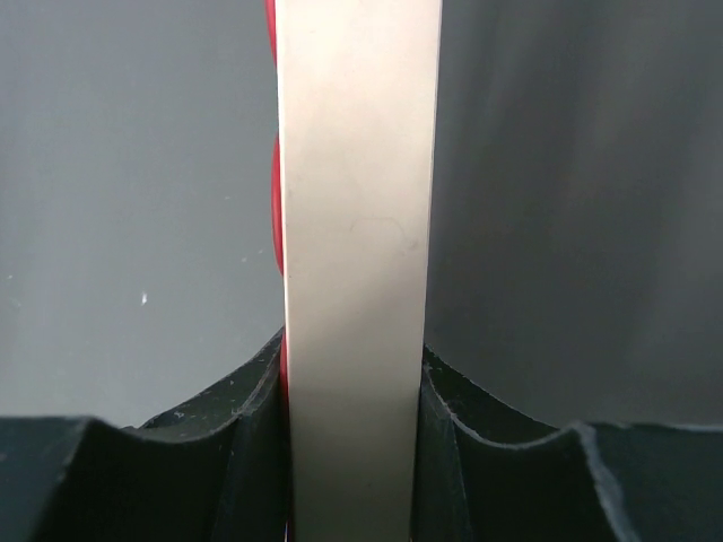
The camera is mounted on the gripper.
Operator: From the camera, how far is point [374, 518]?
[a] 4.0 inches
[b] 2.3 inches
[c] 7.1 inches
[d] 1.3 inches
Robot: a
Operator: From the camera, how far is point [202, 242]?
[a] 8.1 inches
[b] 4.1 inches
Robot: a
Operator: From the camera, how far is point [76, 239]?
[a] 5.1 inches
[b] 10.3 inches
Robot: b
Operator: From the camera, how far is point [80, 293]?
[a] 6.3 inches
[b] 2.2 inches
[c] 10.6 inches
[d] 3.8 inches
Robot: c
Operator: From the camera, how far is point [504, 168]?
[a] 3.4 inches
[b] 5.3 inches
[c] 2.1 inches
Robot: b
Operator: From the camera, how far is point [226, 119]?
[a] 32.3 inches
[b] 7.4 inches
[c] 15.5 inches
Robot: b
